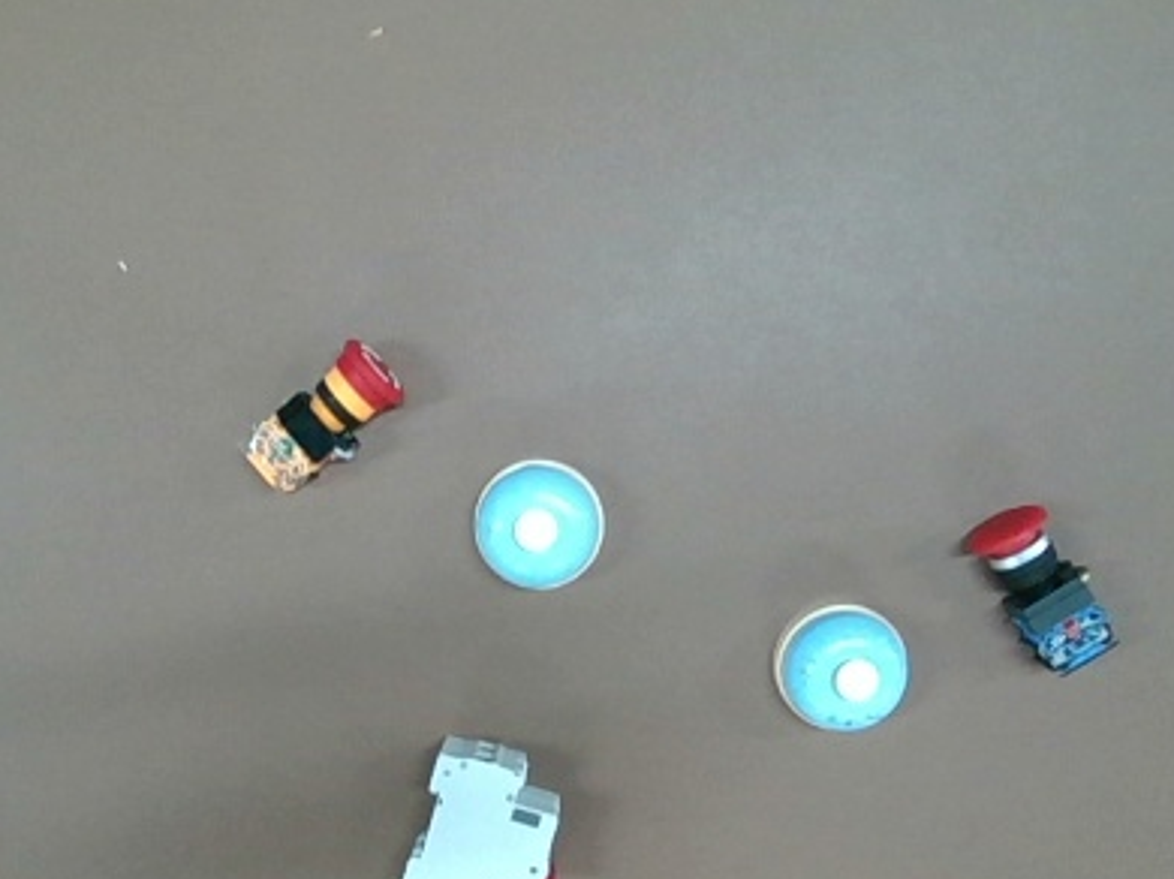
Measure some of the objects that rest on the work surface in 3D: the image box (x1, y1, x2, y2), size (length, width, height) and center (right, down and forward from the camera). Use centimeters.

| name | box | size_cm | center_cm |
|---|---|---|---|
| blue round cap | [476, 461, 605, 590] | [5.8, 5.7, 3.7] | [-2.3, 4.1, 56.5] |
| blue round cap | [774, 605, 909, 731] | [5.8, 5.6, 3.9] | [12.3, 11.0, 56.4] |

